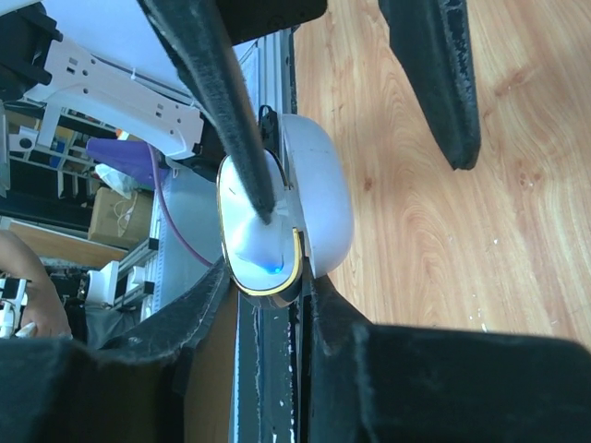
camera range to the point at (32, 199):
437 centimeters.
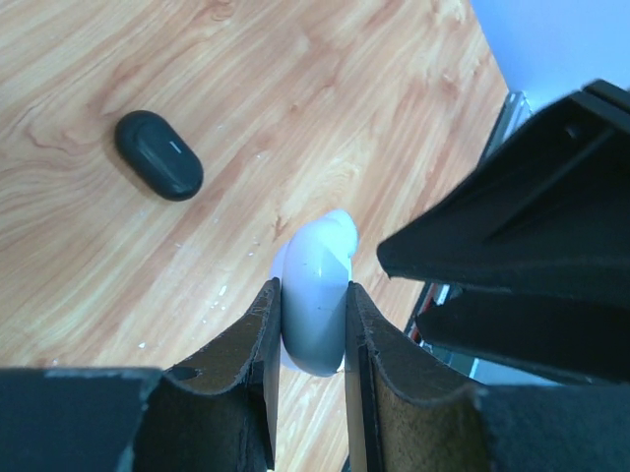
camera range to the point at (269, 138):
37 centimeters.
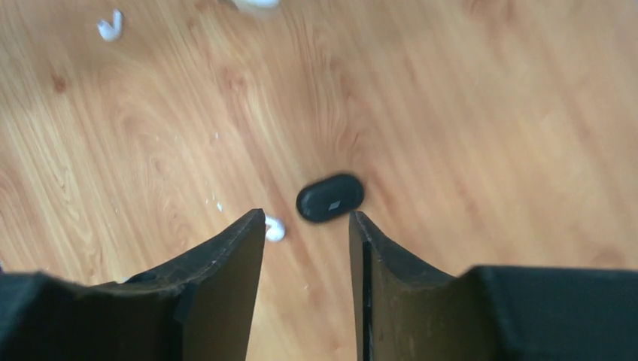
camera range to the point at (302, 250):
32 centimeters.
